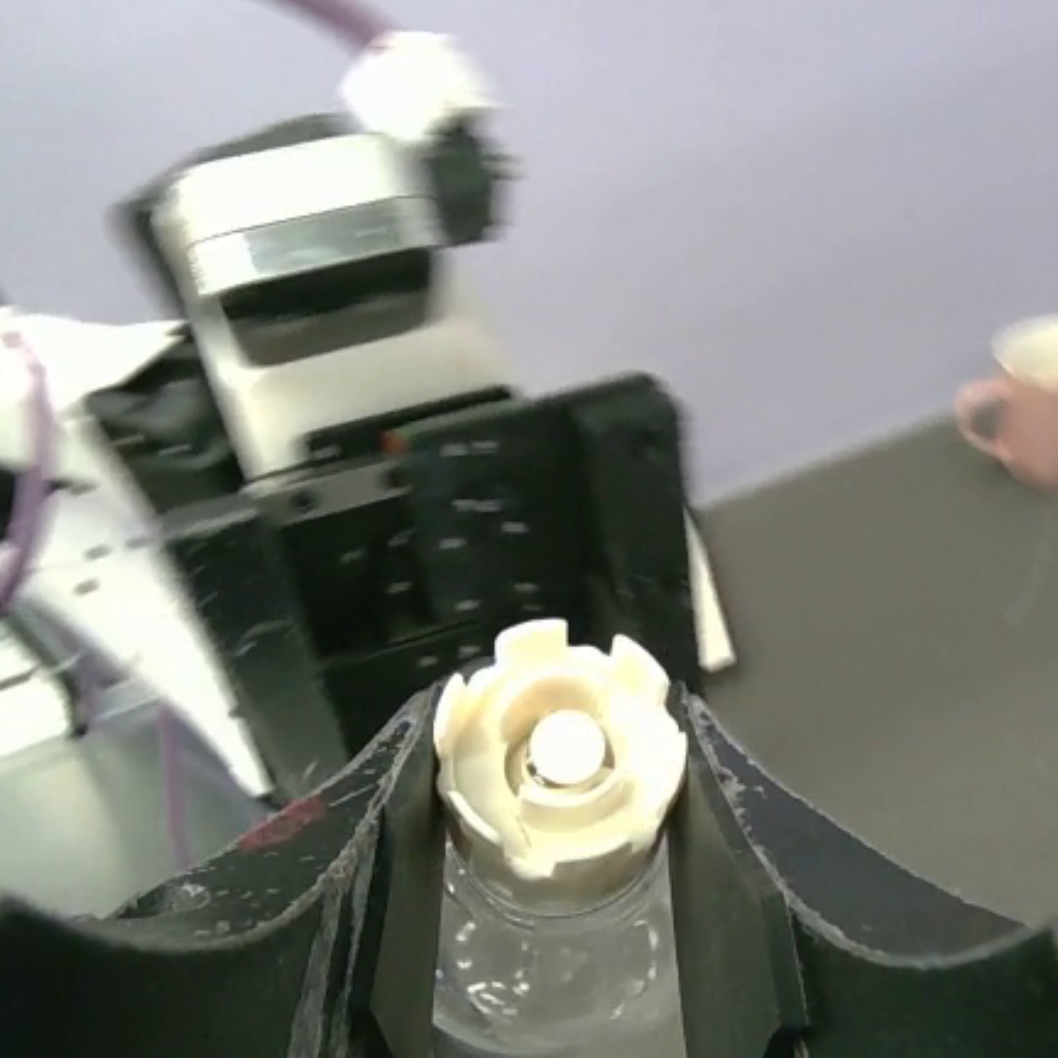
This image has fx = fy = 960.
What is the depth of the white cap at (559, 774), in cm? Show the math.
True size ≈ 3.8 cm
Opposite edges: (559, 620), (559, 902)
Apparent size = 902 - 620 = 282 px
Distance from the camera = focal length · true size / apparent size = 960 · 3.8 / 282 = 12.9 cm
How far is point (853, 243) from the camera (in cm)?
79.5
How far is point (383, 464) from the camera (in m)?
0.200
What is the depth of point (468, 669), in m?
0.224
